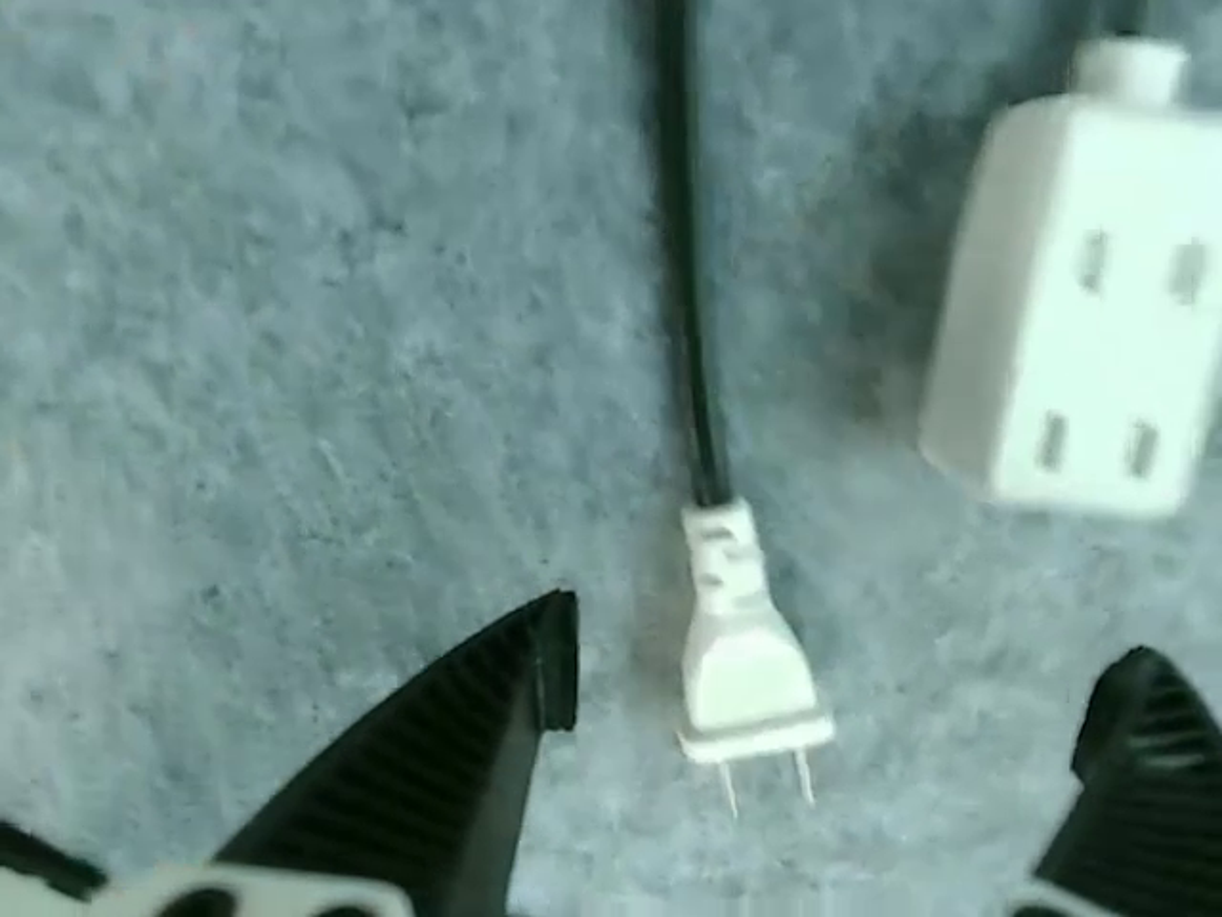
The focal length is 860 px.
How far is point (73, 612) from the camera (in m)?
0.132
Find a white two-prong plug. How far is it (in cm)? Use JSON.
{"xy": [743, 667], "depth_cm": 12.8}
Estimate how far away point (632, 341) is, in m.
0.120
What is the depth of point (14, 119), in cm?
10.5
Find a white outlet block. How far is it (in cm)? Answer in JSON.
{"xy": [1085, 304], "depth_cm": 10.2}
